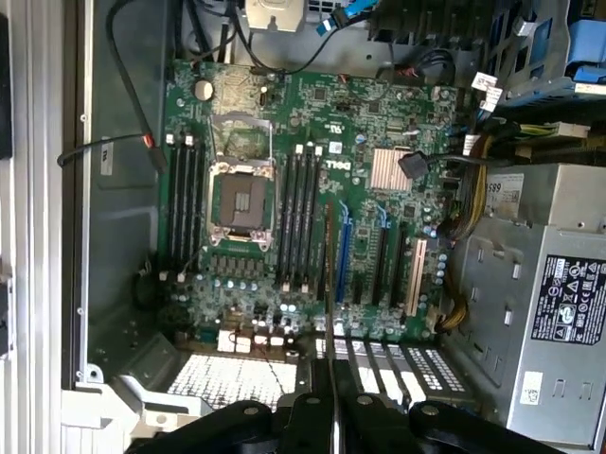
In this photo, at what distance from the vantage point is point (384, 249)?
41.1 cm

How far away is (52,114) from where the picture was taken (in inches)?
16.64

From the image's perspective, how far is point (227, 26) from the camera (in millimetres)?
399

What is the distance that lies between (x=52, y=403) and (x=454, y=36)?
61.1 cm

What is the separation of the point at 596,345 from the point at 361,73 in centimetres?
32.7

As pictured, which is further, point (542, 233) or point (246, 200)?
point (246, 200)

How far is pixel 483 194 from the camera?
0.325 m

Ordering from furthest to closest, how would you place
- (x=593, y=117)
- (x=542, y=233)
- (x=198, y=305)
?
(x=198, y=305) → (x=593, y=117) → (x=542, y=233)

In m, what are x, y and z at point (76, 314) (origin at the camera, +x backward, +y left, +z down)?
(-0.273, 0.167, 0.062)

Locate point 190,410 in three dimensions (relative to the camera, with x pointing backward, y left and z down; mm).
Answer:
(-298, 90, 144)

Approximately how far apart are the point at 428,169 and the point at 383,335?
203mm

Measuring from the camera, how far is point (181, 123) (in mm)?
402

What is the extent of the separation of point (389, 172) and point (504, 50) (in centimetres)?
15.2

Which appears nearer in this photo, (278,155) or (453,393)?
(453,393)

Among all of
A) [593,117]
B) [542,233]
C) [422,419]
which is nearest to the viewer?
[422,419]

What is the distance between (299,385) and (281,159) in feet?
0.761

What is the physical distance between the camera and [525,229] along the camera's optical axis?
286 millimetres

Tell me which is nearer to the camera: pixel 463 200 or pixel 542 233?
pixel 542 233

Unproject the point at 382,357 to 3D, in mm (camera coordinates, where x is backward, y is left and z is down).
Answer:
(-396, -85, 134)

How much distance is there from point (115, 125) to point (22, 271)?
0.917 feet

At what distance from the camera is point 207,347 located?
41.1 cm

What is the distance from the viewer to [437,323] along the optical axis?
0.392 metres

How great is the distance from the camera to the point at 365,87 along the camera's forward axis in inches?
15.46
